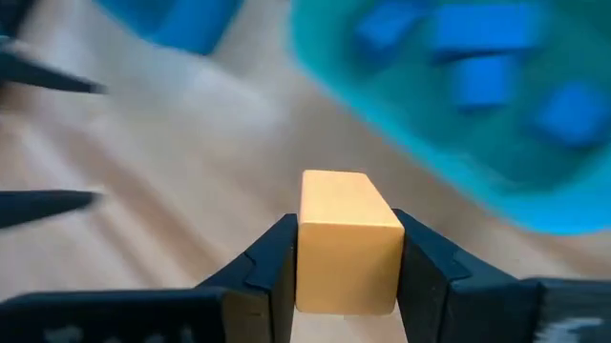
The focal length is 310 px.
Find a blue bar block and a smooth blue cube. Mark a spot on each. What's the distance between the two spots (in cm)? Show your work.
Blue bar block: pixel (497, 28), depth ≈ 18.9 cm
Smooth blue cube: pixel (484, 74), depth ≈ 19.2 cm
Gap across the image ≈ 2.9 cm
Depth gap = 19.2 - 18.9 = 0.3 cm
Distance = sqrt(gap across the image^2 + depth gap^2) = sqrt(2.9^2 + 0.3^2) = 2.9 cm
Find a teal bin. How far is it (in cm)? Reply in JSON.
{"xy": [539, 181], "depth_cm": 21.1}
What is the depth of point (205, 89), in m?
0.305
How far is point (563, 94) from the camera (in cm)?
18.9
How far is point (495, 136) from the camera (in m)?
0.221
